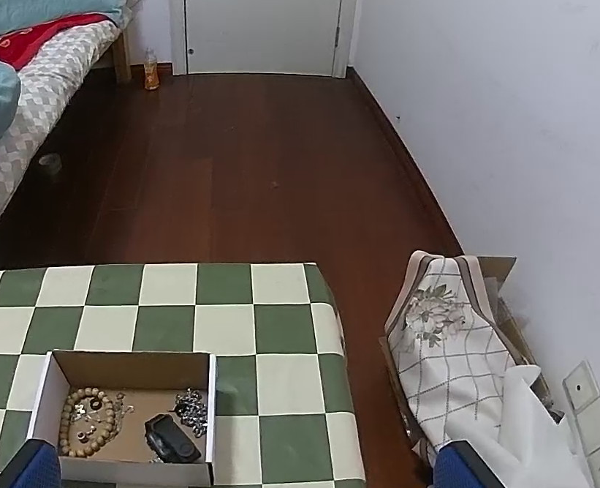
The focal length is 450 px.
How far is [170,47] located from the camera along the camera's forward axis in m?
2.22

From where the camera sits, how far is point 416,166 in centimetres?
168.2

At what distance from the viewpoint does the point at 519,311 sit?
1.02 m

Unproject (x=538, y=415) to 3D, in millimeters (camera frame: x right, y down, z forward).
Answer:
(436, 283, 682)

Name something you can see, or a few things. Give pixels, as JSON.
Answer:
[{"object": "silver chain", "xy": [192, 407]}]

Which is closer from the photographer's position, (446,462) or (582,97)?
(446,462)

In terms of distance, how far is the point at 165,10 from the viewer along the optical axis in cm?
207.1

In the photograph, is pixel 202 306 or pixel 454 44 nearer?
pixel 202 306

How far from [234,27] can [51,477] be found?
97.02 inches

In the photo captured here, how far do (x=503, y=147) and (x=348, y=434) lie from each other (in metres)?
0.93

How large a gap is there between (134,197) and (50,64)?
0.56 metres

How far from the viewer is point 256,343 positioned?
55.2cm

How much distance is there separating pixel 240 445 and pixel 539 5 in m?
1.11

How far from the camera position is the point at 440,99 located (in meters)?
1.46

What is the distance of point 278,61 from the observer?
2.39 metres

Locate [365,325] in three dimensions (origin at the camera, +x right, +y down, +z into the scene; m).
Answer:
(0.177, 0.214, 1.192)

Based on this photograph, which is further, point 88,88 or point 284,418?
point 88,88

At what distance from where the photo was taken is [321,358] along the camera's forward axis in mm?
547
